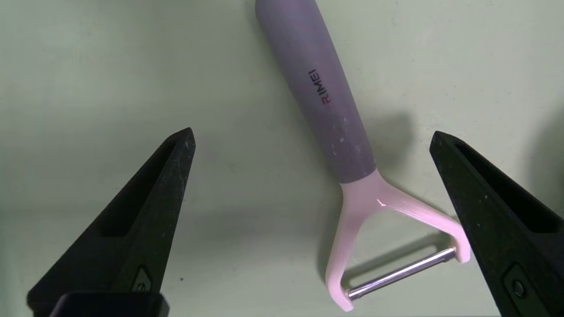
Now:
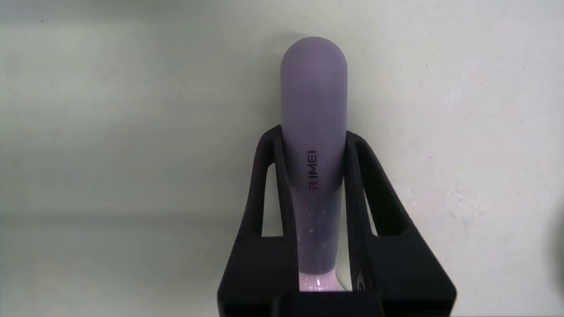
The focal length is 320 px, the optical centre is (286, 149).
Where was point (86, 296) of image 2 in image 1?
hidden
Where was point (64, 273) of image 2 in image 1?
[64, 222]
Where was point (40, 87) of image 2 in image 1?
[27, 45]
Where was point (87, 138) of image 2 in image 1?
[75, 92]
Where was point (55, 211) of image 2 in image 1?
[50, 164]
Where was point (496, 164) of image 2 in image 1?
[468, 97]
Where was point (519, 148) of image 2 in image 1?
[490, 80]
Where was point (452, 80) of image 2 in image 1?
[422, 16]
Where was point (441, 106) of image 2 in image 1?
[412, 42]
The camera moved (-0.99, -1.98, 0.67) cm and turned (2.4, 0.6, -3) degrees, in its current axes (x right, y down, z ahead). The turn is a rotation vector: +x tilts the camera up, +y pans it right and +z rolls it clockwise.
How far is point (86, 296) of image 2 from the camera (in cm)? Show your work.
Match in image 1: hidden, so can't triangulate
Depth by eye ≈ 14.1 cm
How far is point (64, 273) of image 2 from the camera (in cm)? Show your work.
Match in image 1: (64, 222)
Lens distortion: small
Corrected for the turn = (64, 222) rotated by (-2.4, -0.6, 3) degrees = (53, 225)
Disparity in y = 225 - 273 = -48 px
Pixels from centre = 225 - 149 = 76 px
Depth = (focal length · move down - pixels from centre · move ahead) / disparity = (320 · (-1.98) - 76 · 0.67) / (-48) = (-633.6 - 50.92) / (-48) = -684.52 / (-48) = 14.3 cm
